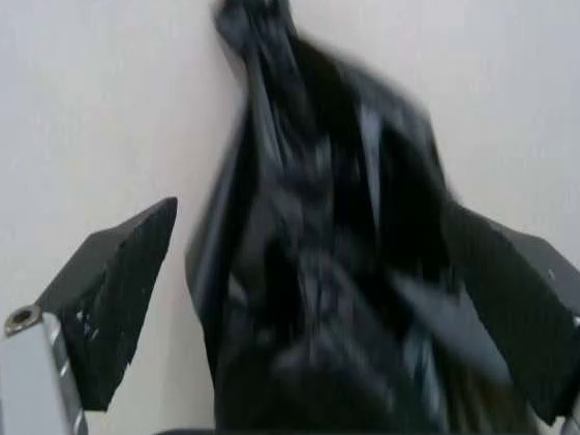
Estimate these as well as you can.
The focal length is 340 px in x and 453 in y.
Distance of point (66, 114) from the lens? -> around 25.0 centimetres
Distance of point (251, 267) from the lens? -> around 25.3 centimetres
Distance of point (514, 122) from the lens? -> around 48.0 centimetres
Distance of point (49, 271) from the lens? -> around 25.9 centimetres
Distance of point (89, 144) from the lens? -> around 25.9 centimetres
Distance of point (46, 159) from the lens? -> around 24.8 centimetres
